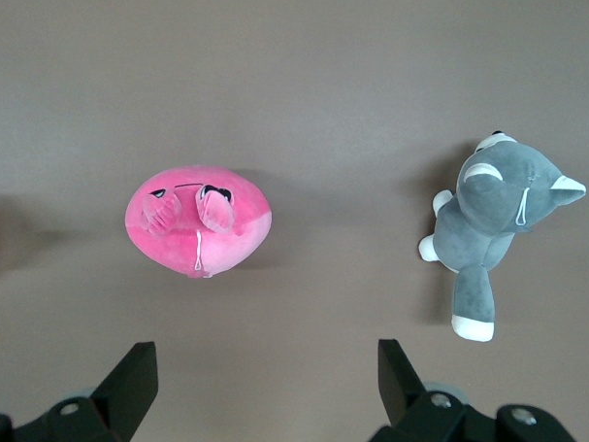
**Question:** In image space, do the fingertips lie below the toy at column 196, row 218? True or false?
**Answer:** true

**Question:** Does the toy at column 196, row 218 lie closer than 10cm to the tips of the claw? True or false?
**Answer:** false

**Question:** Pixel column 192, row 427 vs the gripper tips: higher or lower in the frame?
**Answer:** lower

